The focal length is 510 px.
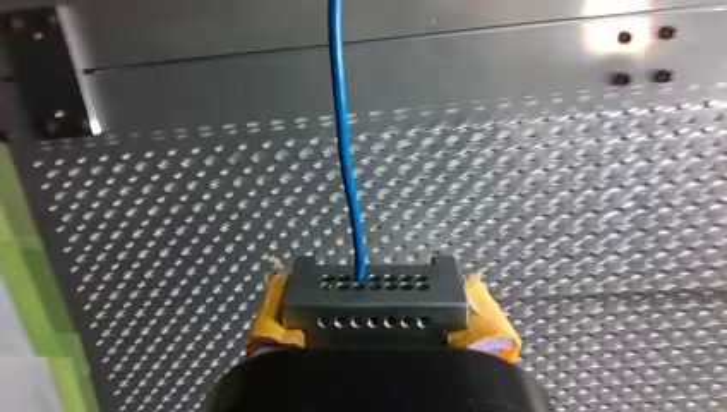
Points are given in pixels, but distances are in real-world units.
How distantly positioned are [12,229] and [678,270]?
1.919 ft

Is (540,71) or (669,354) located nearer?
(540,71)

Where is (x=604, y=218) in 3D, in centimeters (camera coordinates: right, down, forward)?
(19.8, -0.1, 42.9)

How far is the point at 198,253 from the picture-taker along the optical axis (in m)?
0.463

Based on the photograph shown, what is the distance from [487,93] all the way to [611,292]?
0.208m

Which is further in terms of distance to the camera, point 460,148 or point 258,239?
point 258,239

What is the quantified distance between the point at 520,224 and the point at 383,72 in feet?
0.554

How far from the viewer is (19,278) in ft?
1.591

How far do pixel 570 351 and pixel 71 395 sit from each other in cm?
49.9

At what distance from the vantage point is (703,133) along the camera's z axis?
1.312 ft

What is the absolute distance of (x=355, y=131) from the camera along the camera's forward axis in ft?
1.359

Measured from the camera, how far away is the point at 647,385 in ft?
1.589

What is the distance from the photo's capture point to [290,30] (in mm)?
390

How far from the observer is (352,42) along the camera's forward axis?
39.2cm

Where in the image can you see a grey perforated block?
[376,299]

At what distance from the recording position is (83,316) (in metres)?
0.496

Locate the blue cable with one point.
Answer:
(347,155)

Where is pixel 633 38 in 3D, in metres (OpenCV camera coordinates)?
(0.195, -0.132, 0.378)
